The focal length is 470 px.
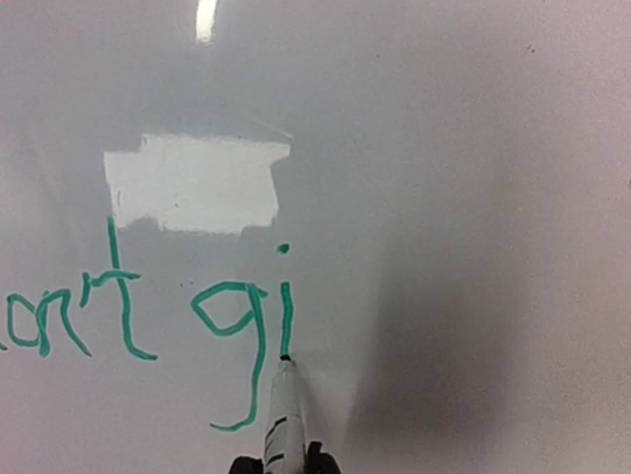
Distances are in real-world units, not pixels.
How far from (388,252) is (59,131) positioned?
0.346ft

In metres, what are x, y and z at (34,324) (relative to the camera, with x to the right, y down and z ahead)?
(-0.097, 0.030, 0.142)

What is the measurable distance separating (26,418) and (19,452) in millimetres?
22

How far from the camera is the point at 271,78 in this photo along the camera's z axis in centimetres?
12.3

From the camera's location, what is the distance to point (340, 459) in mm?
149

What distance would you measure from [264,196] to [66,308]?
7.7 cm

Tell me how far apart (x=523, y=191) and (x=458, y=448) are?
0.088m

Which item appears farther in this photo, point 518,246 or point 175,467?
point 175,467

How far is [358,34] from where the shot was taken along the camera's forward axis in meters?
0.120

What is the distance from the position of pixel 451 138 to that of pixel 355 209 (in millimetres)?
33

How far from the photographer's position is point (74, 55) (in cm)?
12.2

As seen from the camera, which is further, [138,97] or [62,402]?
[62,402]

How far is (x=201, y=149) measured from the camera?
128 mm

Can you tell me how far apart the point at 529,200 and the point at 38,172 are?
0.150 meters

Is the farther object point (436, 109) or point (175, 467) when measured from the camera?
point (175, 467)

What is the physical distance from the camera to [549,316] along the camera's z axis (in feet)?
0.446

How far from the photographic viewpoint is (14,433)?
0.505ft

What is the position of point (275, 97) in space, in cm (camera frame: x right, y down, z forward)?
(-1.1, -3.8, 12.4)

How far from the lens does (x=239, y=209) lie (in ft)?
0.431

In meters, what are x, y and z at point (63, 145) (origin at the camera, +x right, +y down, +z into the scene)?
(-0.077, -0.028, 0.128)

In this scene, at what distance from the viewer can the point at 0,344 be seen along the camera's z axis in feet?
0.474
